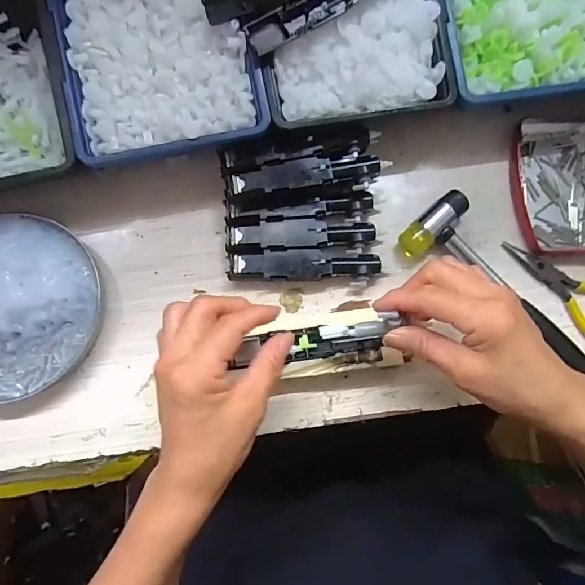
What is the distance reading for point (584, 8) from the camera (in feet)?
1.070

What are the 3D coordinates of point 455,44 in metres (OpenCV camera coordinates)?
(0.125, -0.191, 0.325)

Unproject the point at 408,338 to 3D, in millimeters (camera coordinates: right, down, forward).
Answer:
(73, 29, 264)

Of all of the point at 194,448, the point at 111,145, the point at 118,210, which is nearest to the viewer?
the point at 194,448

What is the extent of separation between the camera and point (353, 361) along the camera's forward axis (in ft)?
1.033

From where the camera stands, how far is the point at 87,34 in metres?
0.312

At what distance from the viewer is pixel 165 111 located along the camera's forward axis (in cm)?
31.4

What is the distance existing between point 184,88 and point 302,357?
0.221 m

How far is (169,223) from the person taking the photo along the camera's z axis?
14.18 inches

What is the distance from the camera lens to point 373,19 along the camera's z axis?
1.052 ft

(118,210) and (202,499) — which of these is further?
(118,210)

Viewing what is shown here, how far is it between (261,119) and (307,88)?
0.047 m

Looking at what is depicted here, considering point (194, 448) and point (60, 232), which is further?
point (60, 232)

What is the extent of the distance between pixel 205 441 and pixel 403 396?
0.553 feet

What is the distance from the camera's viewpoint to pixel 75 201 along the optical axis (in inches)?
13.92

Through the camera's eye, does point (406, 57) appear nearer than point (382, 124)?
Yes

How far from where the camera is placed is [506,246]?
0.353 meters

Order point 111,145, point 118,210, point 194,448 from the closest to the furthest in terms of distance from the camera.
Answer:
point 194,448
point 111,145
point 118,210

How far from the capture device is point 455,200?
1.121 ft

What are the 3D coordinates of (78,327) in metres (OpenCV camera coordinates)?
(-0.171, 0.028, 0.337)

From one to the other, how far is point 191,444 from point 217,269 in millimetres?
160

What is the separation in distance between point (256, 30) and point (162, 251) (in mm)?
183

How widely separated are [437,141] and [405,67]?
7.7cm
